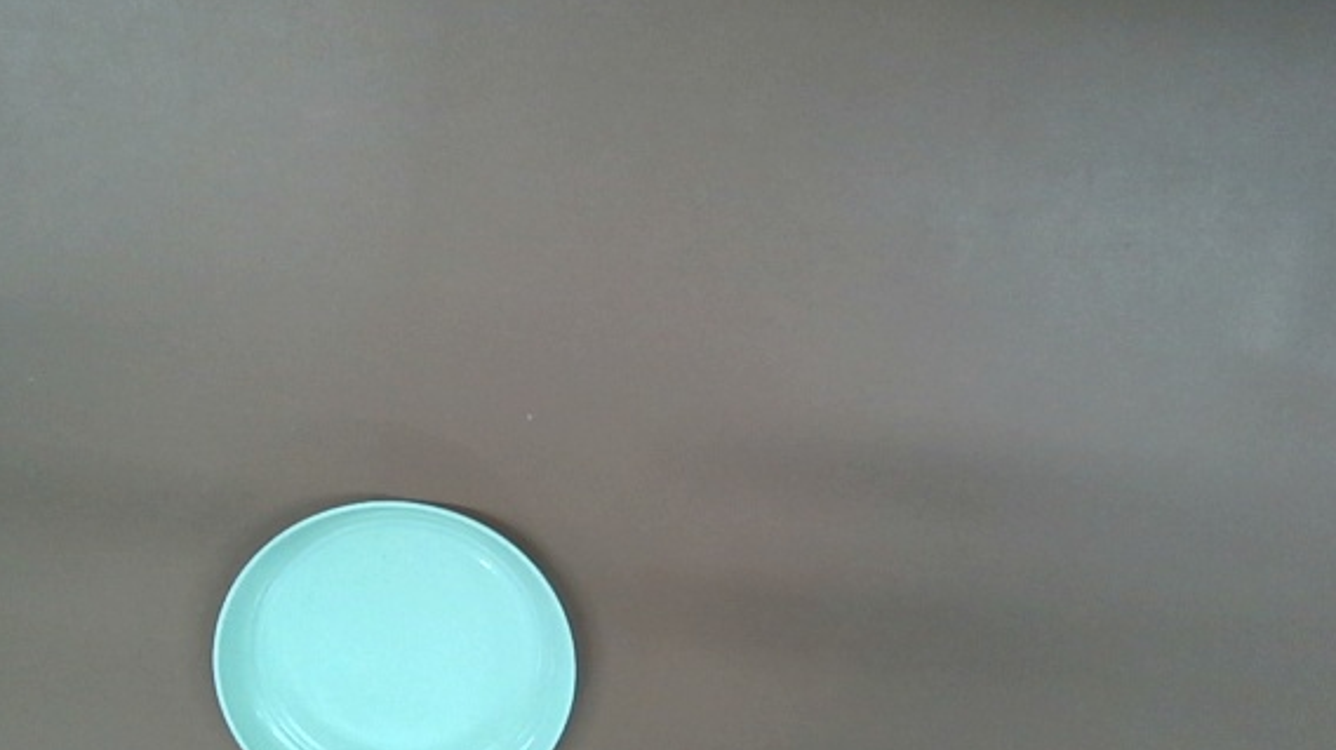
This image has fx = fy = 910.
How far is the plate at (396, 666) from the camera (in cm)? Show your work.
True size ≈ 19.7 cm
Opposite edges: (215, 664), (572, 664)
Size in the image = 572 − 215 = 357 px
Depth = focal length × true size ÷ size in the image = 910 × 19.7 ÷ 357 = 50.2 cm
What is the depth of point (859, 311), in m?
0.48
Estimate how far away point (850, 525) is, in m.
0.51
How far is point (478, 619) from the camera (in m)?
0.52
